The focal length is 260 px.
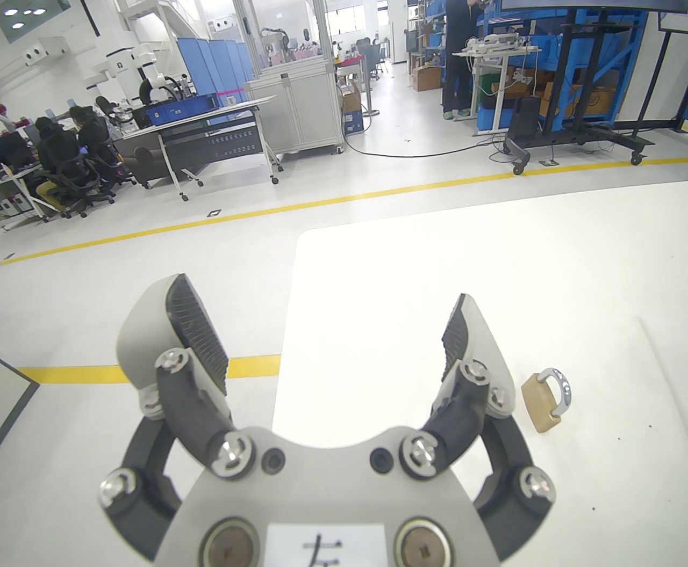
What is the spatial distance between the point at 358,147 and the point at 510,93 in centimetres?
158.5

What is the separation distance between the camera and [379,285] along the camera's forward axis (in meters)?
0.389

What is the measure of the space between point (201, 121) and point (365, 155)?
1655mm

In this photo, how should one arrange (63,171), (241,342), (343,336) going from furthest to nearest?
(63,171), (241,342), (343,336)

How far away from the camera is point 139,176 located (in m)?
3.279

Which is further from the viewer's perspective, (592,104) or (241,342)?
(592,104)

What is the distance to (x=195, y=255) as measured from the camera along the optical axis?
6.320ft

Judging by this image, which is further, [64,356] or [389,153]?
[389,153]

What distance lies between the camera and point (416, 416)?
10.12 inches

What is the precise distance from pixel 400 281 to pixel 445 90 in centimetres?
384.4

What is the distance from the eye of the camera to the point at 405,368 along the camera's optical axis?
0.295m

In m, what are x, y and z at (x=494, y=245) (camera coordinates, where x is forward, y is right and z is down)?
(0.408, 0.257, -0.064)

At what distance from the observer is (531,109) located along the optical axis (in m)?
1.820

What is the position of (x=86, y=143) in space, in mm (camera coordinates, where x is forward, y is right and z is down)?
(3289, -3447, -1955)

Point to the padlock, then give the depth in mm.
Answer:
(544,401), 219 mm

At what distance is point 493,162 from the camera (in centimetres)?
217.9

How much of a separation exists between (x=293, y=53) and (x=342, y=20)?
14.378ft

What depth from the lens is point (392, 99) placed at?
445.5 centimetres
